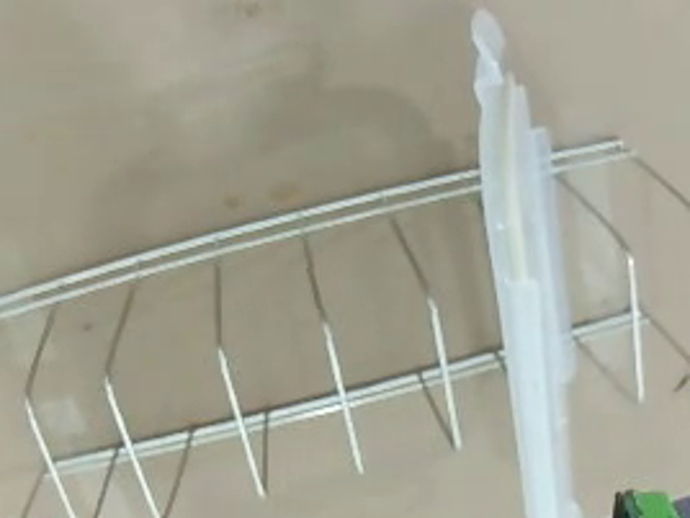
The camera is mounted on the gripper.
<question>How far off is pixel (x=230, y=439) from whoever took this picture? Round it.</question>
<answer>about 45cm</answer>
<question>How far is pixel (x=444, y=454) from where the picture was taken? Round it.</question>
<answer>about 46cm</answer>
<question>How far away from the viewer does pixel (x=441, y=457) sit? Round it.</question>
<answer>about 46cm</answer>
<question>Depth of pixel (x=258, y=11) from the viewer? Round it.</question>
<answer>about 39cm</answer>
